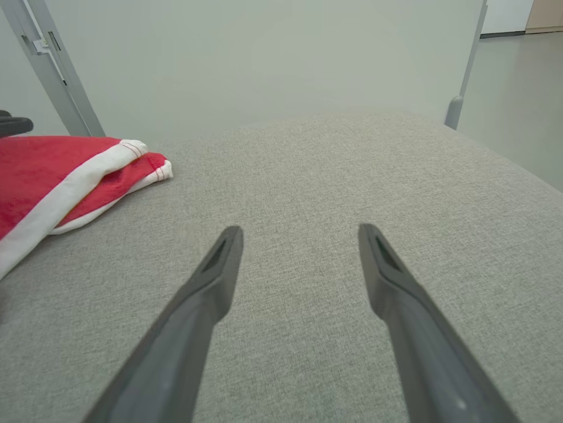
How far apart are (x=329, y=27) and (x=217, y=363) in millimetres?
719

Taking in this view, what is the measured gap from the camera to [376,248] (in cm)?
9.3

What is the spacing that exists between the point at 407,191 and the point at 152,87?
0.61 m

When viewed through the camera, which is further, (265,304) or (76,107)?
(76,107)

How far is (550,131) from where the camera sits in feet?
5.26

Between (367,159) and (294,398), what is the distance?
248mm

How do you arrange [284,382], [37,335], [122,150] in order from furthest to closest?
[122,150] → [37,335] → [284,382]

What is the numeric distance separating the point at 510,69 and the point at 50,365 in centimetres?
341.0

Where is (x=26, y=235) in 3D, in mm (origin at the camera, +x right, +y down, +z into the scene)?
(-200, 19, 227)

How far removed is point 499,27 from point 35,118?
4.27 meters

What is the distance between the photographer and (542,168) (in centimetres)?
135.6

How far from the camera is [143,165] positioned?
0.959 feet

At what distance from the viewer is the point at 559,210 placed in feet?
0.82

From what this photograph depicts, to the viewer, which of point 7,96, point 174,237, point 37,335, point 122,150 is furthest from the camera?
point 7,96

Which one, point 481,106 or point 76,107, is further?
point 481,106

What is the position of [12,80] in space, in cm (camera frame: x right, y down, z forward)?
(-55.1, -26.9, 58.0)

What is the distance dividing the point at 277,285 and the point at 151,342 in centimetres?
14.1

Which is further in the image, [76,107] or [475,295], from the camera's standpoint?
[76,107]

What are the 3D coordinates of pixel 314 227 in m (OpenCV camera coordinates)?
(0.028, 0.013, 0.242)

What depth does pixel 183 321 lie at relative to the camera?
0.230ft

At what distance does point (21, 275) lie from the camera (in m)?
0.22

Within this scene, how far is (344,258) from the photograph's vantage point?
0.21m

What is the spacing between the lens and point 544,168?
1358 millimetres
